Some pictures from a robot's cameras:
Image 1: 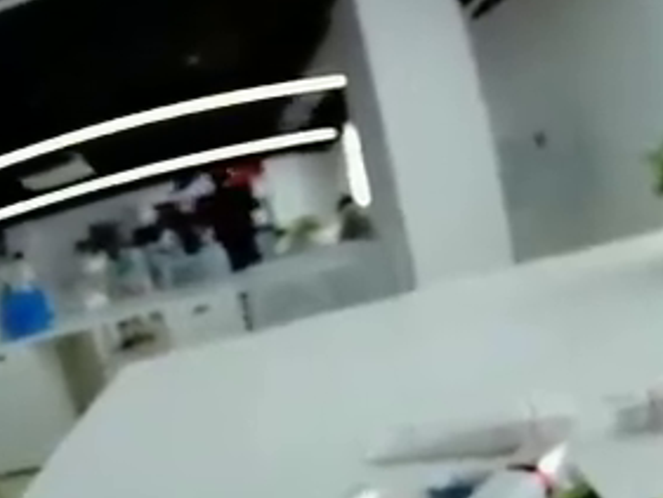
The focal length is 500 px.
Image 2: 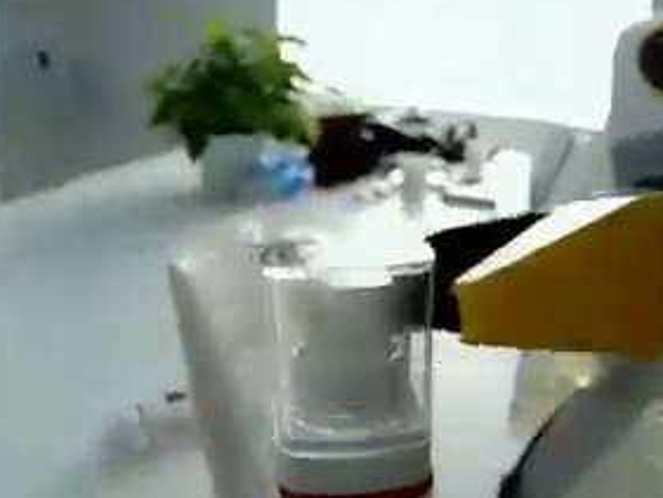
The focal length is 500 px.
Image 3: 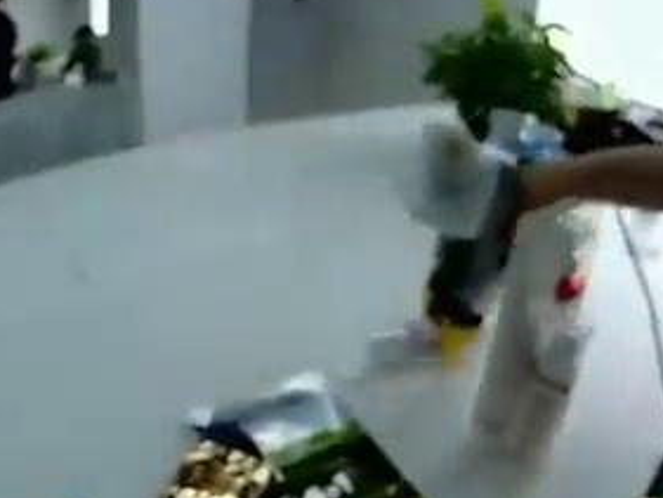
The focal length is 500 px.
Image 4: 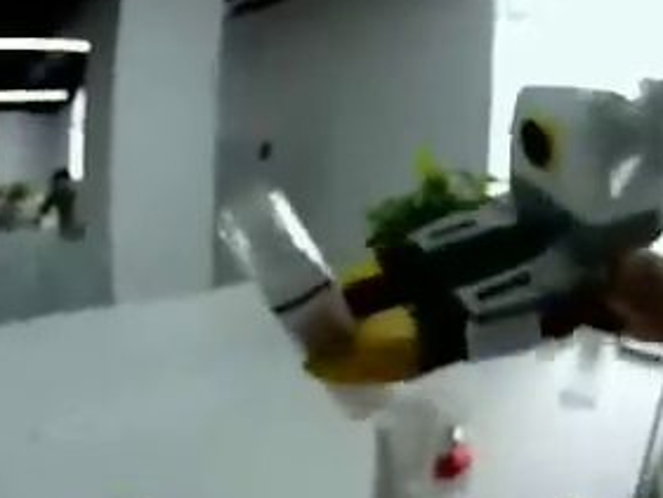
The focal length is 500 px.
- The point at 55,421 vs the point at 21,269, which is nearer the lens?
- the point at 55,421
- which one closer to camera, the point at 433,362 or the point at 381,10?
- the point at 433,362
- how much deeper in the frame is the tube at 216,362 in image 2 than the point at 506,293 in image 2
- 11 centimetres
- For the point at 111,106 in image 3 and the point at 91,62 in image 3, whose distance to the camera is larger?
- the point at 91,62 in image 3
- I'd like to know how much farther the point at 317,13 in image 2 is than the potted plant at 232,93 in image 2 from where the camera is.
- 124 centimetres
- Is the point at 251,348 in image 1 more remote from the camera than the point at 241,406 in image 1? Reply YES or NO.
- YES
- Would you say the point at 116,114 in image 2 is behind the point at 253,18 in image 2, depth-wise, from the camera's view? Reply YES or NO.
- YES
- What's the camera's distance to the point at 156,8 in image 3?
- 240 centimetres
